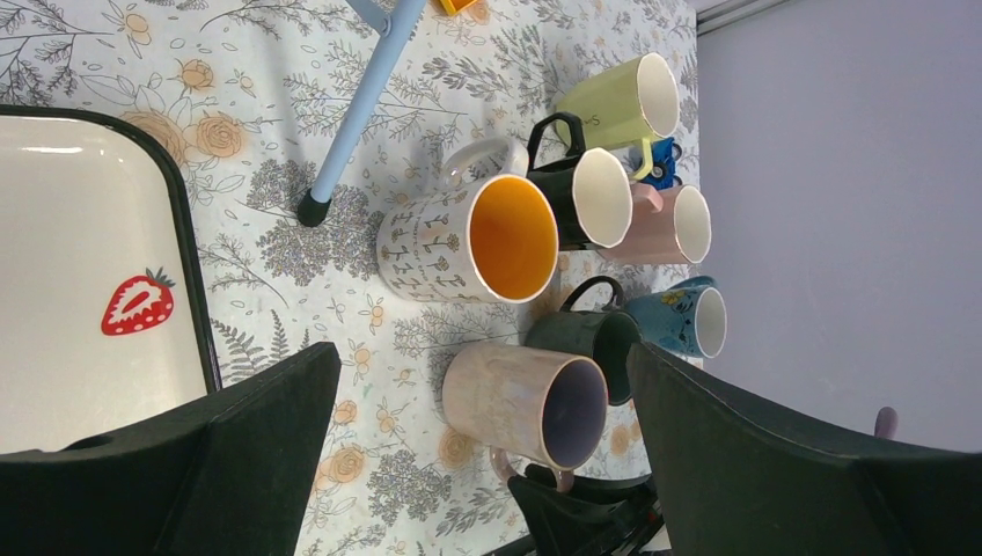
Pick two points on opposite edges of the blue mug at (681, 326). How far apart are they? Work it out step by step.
Real span: about 8.0 cm
Endpoints: (668, 290), (692, 356)
Apparent span = sqrt((692 - 668)^2 + (356 - 290)^2) = 70 px
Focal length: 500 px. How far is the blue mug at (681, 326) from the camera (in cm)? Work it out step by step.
Depth = focal length * real span / apparent span = 500 * 8.0 / 70 = 57.1 cm
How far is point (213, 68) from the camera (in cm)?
32.2
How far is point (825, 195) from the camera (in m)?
0.716
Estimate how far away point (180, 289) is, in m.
0.297
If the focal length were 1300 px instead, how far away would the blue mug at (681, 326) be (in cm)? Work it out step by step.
Depth = focal length * real span / apparent span = 1300 * 8.0 / 70 = 148.6 cm
